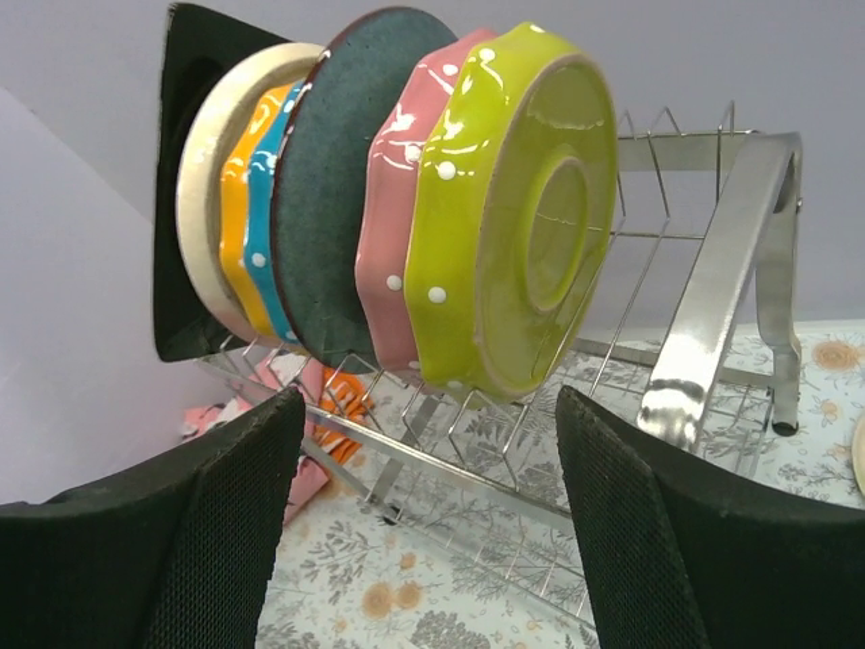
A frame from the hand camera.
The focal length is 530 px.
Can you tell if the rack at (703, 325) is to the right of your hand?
yes
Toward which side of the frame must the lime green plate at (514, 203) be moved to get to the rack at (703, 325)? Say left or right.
right
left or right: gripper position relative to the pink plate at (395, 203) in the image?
right
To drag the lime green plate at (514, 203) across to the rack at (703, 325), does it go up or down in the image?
down
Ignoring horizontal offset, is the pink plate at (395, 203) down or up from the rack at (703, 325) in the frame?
up
